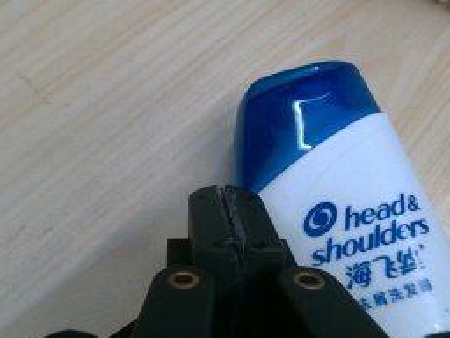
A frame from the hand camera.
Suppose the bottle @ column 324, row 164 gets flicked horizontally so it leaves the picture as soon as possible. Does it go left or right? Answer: right
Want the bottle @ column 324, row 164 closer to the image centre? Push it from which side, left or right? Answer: right
